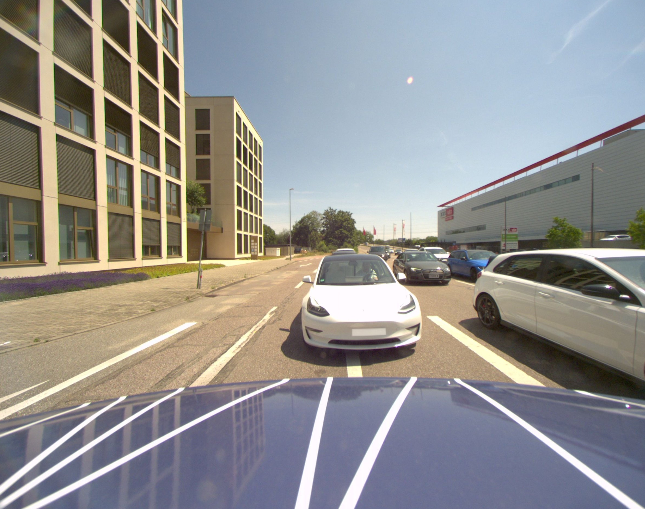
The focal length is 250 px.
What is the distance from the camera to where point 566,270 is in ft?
10.0

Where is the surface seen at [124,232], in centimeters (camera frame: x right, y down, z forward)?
(-1334, -149, 1718)

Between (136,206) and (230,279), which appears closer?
(230,279)

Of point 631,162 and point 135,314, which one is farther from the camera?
point 631,162

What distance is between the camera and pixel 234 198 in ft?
116

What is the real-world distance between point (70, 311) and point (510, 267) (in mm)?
11137

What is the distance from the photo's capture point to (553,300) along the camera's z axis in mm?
3085

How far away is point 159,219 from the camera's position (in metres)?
20.3

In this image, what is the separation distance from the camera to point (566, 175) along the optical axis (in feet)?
228

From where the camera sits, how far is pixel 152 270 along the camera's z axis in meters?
17.6

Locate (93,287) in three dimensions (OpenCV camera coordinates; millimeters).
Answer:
(-9300, 1335, 10415)

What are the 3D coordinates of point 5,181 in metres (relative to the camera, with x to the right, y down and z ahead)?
(-13.59, -3.14, 11.10)

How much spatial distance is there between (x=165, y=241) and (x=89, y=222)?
19.4 ft

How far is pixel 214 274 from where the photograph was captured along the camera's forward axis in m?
17.9

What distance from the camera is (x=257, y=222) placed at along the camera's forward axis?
46.2 m

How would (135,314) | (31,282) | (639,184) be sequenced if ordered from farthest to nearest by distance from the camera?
(639,184) → (31,282) → (135,314)

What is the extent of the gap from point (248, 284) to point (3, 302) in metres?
8.13

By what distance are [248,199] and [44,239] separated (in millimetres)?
29661

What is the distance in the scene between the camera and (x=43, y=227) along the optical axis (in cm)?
1239

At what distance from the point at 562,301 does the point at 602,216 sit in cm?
8882

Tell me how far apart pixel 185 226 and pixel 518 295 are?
2570 centimetres

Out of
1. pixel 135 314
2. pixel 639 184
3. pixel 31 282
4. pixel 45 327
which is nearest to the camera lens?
pixel 45 327

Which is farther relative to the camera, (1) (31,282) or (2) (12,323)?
(1) (31,282)
